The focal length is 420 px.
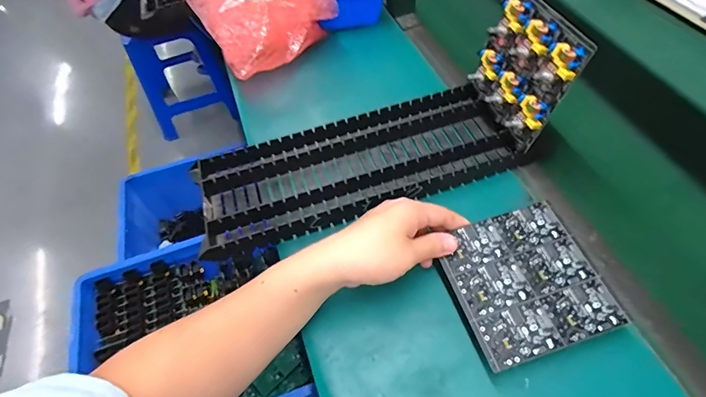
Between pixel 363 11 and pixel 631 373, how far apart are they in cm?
60.6

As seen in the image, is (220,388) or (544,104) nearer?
(220,388)

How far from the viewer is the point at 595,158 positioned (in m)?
0.54

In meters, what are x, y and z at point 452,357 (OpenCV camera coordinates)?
(0.093, 0.149, 0.391)

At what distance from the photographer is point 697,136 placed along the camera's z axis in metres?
0.54

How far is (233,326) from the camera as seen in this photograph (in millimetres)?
371

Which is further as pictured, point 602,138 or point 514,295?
point 602,138

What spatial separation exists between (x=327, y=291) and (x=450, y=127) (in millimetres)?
297

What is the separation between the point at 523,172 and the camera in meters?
0.51

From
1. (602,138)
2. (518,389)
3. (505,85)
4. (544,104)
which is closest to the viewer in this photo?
(518,389)

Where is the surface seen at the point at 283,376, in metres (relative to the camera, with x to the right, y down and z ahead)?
(-0.154, 0.396, 0.925)

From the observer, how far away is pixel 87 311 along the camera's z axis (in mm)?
922

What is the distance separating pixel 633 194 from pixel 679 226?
0.06 meters

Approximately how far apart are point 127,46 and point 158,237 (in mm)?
639

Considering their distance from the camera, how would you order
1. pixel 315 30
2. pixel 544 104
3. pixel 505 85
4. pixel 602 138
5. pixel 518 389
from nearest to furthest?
pixel 518 389 < pixel 544 104 < pixel 505 85 < pixel 602 138 < pixel 315 30

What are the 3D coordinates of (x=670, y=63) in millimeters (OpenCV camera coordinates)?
(463, -197, 607)

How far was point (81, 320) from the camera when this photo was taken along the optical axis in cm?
90.8

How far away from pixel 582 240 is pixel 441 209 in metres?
0.16

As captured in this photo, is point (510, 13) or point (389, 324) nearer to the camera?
point (389, 324)

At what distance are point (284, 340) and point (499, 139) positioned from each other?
1.138 feet

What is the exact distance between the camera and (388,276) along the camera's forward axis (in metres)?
0.39

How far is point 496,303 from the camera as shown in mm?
393

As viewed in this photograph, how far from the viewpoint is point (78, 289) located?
3.034ft
